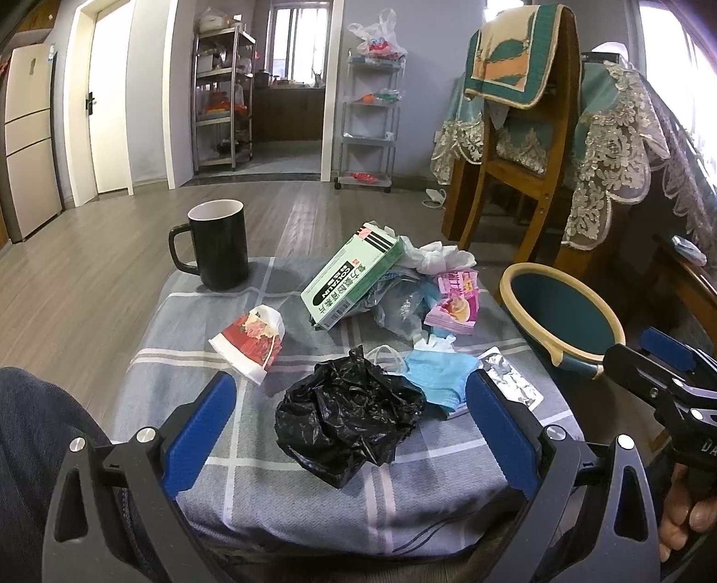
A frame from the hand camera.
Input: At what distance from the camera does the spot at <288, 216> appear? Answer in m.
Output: Roughly 1.24 m.
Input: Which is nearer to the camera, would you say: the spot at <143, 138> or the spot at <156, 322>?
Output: The spot at <156, 322> is the nearer one.
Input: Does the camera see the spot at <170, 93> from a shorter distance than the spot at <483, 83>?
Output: No.
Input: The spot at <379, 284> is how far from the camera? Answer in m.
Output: Its depth is about 0.34 m.
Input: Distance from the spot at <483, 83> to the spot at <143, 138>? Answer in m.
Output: approx 2.13 m
